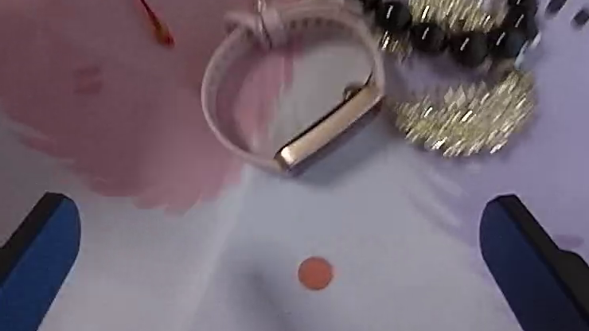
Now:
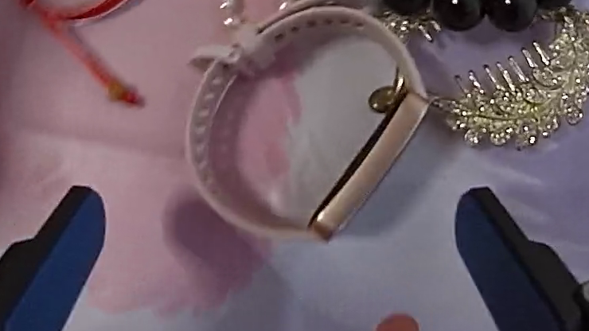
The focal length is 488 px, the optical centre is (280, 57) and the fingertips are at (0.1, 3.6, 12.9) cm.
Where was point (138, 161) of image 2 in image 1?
[161, 87]
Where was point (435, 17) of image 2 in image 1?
[409, 44]
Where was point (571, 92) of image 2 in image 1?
[499, 129]
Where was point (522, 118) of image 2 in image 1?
[453, 135]
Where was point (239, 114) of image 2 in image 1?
[247, 73]
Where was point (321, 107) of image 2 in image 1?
[307, 85]
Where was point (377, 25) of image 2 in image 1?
[365, 37]
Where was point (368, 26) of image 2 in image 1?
[359, 36]
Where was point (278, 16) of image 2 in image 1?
[295, 7]
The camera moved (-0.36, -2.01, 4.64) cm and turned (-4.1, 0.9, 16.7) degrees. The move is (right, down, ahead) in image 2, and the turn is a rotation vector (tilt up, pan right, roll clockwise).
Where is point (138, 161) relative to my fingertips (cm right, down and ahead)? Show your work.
In image 1: (161, 87)
Lens distortion: small
With the camera's turn undone = (161, 87) rotated by (4.1, -0.9, -16.7) degrees = (162, 87)
Parallax in y = 87 - 161 = -74 px
Pixels from centre = 87 - 57 = 30 px
Depth = (focal length * move down - pixels from centre * move ahead) / parallax = (488 * (-2.01) - 30 * 4.64) / (-74) = (-980.88 - 139.2) / (-74) = -1120.08 / (-74) = 15.1 cm
Right of the camera ≈ -4.6 cm
Down from the camera ≈ 3.4 cm
From the fingertips = (right, down, depth) - fingertips = (-4.6, 3.4, 15.1) - (0.1, 3.6, 12.9) = (-4.7, -0.2, 2.2) cm
Between the fingers? no
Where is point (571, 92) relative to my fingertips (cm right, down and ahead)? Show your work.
In image 1: (499, 129)
Lens distortion: too large to triangulate
Depth ≈ 12.7 cm
Right of the camera ≈ 8.7 cm
Down from the camera ≈ 1.1 cm
From the fingertips = (right, down, depth) - fingertips = (8.7, 1.1, 12.7) - (0.1, 3.6, 12.9) = (8.6, -2.5, -0.2) cm
Between the fingers? no
